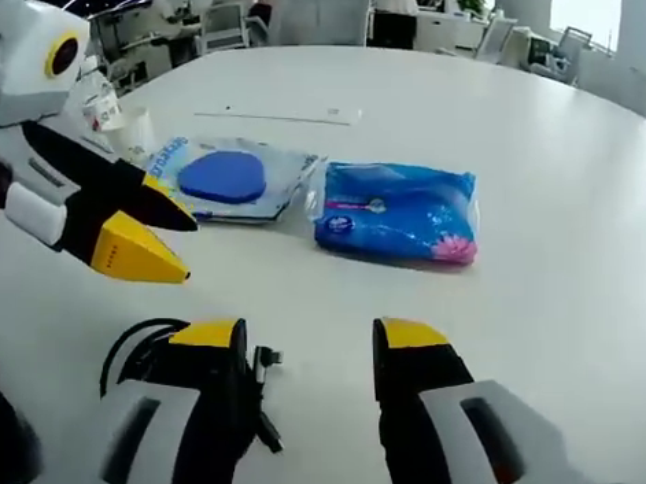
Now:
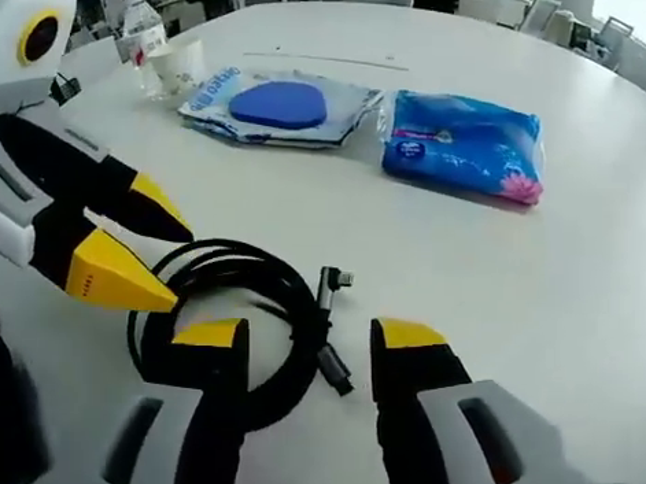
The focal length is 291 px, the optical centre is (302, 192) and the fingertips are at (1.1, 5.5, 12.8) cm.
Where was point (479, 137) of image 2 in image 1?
[411, 203]
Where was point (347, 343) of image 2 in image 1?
[277, 411]
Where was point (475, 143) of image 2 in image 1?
[407, 209]
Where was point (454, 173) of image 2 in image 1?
[384, 244]
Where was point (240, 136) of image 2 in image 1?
[187, 212]
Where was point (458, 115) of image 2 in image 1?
[388, 183]
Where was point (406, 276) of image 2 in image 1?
[335, 349]
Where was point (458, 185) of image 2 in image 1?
[390, 255]
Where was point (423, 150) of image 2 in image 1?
[350, 225]
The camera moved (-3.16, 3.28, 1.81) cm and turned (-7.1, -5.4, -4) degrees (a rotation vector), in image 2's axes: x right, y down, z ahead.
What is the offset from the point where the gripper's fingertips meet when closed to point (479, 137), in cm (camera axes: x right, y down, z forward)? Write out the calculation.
Same point in image 1: (411, 203)
Lens distortion: too large to triangulate
Depth ≈ 20.3 cm
Right of the camera ≈ 14.4 cm
Down from the camera ≈ -4.5 cm
From the fingertips = (right, down, depth) − fingertips = (14.4, -4.5, 20.3) − (1.1, 5.5, 12.8) = (13.3, -10.0, 7.5) cm
If I closed now, would that point be between the fingertips? no
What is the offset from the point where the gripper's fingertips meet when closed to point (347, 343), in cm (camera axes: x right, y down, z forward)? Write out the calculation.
Same point in image 1: (277, 411)
Lens distortion: too large to triangulate
Depth ≈ 14.0 cm
Right of the camera ≈ 2.4 cm
Down from the camera ≈ 8.1 cm
From the fingertips = (right, down, depth) − fingertips = (2.4, 8.1, 14.0) − (1.1, 5.5, 12.8) = (1.3, 2.6, 1.2) cm
If I closed now, would that point be between the fingertips? no
